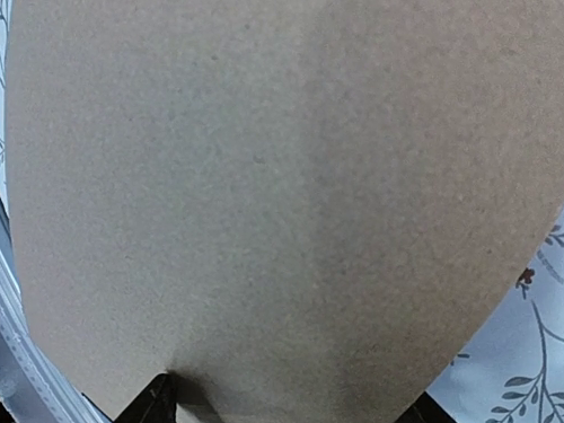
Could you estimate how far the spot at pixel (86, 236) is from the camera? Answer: 9.1 cm
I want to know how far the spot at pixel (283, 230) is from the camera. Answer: 6.2 cm
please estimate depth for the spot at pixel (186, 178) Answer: 6.8 cm
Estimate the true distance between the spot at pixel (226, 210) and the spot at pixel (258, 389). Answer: 4.1 cm
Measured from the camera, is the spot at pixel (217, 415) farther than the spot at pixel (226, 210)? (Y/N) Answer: Y
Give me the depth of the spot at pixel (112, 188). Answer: 7.9 cm
